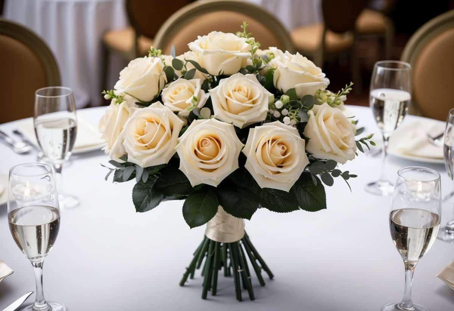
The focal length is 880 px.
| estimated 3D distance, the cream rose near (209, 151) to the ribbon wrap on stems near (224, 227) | 16.3 centimetres |
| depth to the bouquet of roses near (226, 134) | 103.3 centimetres |
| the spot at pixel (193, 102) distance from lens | 106.8 centimetres |
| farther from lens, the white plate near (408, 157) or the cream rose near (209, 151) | the white plate |
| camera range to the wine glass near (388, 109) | 146.3 centimetres |
